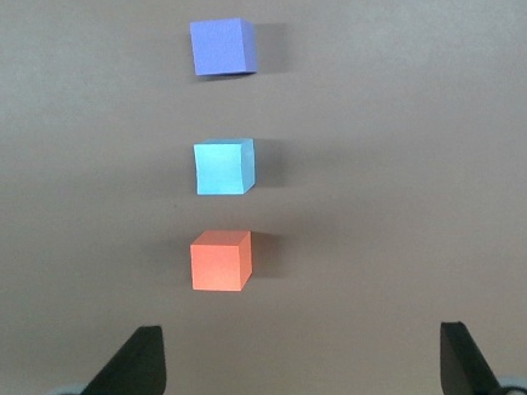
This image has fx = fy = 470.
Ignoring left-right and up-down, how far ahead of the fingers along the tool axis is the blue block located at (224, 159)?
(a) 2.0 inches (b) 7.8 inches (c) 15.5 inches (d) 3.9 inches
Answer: (c) 15.5 inches
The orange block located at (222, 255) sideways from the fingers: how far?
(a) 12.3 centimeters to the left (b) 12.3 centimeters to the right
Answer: (a) 12.3 centimeters to the left
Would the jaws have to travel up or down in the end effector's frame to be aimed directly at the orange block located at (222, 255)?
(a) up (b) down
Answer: (b) down
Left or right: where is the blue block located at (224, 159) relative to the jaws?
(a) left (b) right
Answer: (a) left
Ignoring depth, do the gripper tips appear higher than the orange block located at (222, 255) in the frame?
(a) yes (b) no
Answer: (b) no
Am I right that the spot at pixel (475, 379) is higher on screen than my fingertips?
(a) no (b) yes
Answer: (a) no
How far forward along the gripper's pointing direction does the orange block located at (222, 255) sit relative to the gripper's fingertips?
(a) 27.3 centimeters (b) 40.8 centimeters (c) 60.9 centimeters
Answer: (b) 40.8 centimeters
